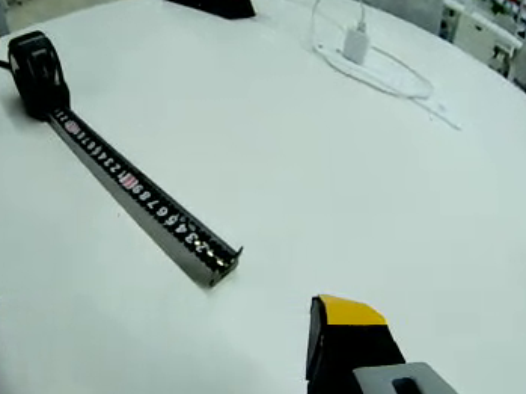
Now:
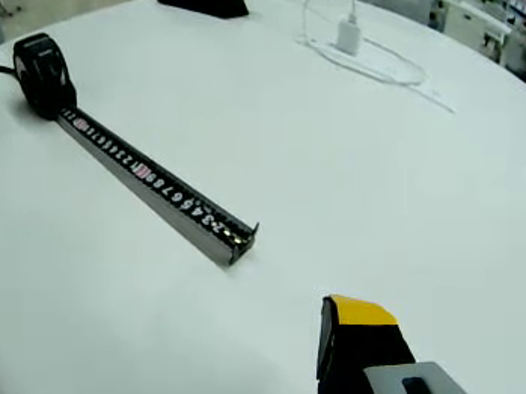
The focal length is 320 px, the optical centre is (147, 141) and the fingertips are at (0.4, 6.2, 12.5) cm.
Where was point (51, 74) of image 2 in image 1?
[44, 75]
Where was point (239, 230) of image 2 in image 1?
[222, 251]
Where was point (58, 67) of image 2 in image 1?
[51, 67]
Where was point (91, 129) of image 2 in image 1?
[81, 133]
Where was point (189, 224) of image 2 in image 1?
[172, 241]
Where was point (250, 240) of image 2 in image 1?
[233, 263]
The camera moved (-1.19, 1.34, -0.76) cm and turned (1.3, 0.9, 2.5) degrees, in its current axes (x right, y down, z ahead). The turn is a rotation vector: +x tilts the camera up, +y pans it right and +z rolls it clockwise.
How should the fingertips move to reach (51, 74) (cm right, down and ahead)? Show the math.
Same point in image 1: (44, 75)
Lens distortion: small
Corrected for the turn = (44, 75) rotated by (-1.3, -0.9, -2.5) degrees = (36, 87)
Shift in x = 36 − 51 = -15 px
Pixels from centre = 36 − 147 = -111 px
Depth = (focal length × move right − pixels from centre × move ahead) ÷ shift = (320 × (-1.19) − (-111) × (-0.76)) ÷ (-15) = (-380.8 − 84.36) ÷ (-15) = -465.16 ÷ (-15) = 31.0 cm
Right of the camera ≈ -9.8 cm
Down from the camera ≈ -6.8 cm
Offset = (right, down, depth) − fingertips = (-9.8, -6.8, 31.0) − (0.4, 6.2, 12.5) = (-10.2, -13.0, 18.5) cm
Between the fingers? no
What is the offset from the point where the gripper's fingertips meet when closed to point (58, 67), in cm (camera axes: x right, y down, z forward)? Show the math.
Same point in image 1: (51, 67)
Lens distortion: small
Corrected for the turn = (51, 67) rotated by (-1.3, -0.9, -2.5) degrees = (43, 79)
Shift in x = 43 − 58 = -15 px
Pixels from centre = 43 − 147 = -104 px
Depth = (focal length × move right − pixels from centre × move ahead) ÷ shift = (320 × (-1.19) − (-104) × (-0.76)) ÷ (-15) = (-380.8 − 79.04) ÷ (-15) = -459.84 ÷ (-15) = 30.7 cm
Right of the camera ≈ -9.1 cm
Down from the camera ≈ -7.5 cm
Offset = (right, down, depth) − fingertips = (-9.1, -7.5, 30.7) − (0.4, 6.2, 12.5) = (-9.5, -13.7, 18.2) cm
Between the fingers? no
